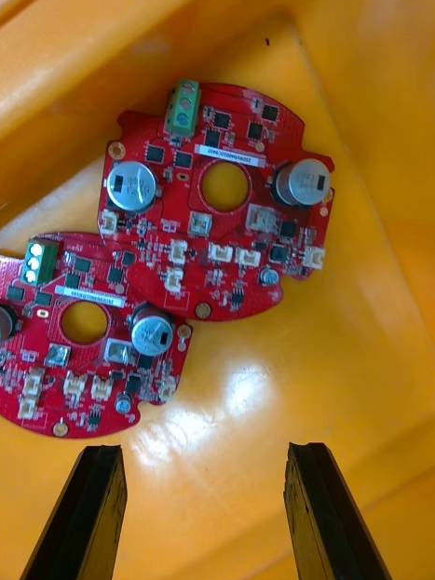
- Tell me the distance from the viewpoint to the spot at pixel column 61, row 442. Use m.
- 0.181 meters
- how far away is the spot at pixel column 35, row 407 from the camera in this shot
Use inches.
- 6.0 inches
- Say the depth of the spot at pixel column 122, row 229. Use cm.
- 13.7 centimeters
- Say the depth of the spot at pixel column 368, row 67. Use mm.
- 113 millimeters
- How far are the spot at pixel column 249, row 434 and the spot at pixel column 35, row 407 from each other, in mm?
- 109 millimeters
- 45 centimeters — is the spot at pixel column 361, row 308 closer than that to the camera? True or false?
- True
